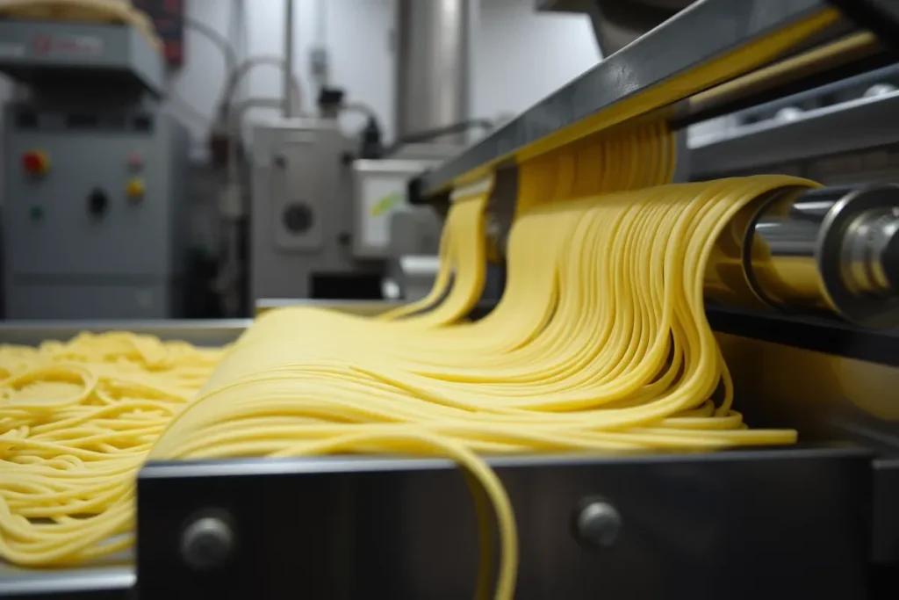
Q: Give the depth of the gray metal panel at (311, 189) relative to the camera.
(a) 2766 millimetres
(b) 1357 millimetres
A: (a)
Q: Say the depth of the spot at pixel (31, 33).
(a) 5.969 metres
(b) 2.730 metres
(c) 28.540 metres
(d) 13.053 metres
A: (b)
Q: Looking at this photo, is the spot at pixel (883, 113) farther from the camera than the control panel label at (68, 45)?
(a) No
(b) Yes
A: (a)
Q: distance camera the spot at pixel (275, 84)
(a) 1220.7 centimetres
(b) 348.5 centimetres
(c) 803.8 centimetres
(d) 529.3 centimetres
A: (b)
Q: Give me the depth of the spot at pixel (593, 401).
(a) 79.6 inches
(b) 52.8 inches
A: (b)
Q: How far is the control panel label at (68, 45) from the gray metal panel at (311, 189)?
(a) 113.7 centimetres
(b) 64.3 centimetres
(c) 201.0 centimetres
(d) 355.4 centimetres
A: (b)
